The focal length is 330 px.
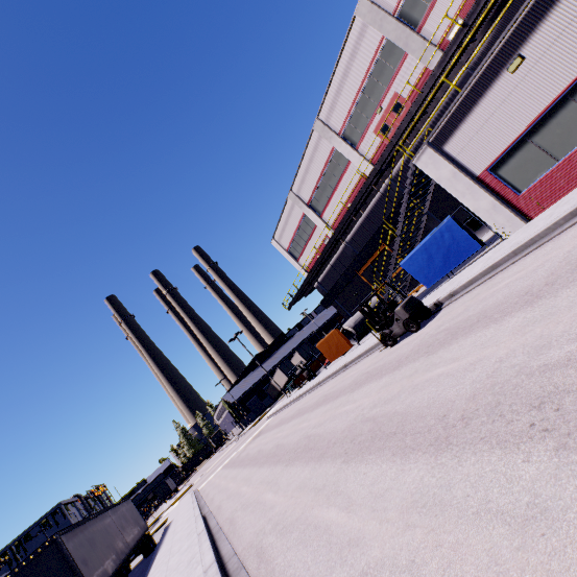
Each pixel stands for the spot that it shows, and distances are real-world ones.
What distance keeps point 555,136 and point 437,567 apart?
1336 cm

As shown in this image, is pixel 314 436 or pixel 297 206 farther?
pixel 297 206

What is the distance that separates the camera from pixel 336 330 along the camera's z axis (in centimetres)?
2604

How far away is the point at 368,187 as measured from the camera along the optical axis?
24.8m

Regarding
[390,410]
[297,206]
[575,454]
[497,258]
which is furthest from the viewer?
[297,206]

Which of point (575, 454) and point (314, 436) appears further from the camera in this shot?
point (314, 436)

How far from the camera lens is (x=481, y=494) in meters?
3.49

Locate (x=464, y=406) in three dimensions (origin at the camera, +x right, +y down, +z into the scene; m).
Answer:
(2.69, 1.80, 5.30)

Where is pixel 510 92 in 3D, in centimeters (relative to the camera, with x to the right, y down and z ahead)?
(732, -651, 1143)

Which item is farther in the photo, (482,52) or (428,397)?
(482,52)

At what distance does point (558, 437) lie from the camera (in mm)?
3347

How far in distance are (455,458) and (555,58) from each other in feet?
40.1

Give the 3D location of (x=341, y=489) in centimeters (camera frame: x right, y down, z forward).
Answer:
(96, 369, 623)

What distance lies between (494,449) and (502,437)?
0.18m

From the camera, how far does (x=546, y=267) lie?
784cm

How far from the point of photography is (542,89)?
35.7ft

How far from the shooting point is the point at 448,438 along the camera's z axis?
4.88m

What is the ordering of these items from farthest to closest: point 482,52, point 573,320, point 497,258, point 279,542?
1. point 482,52
2. point 497,258
3. point 279,542
4. point 573,320

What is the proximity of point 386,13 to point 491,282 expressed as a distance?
18.0 m

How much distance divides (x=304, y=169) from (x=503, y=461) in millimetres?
29999

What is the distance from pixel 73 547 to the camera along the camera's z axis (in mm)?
13029

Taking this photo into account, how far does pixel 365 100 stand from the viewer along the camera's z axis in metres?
23.4

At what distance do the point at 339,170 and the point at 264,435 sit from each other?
22.8 meters
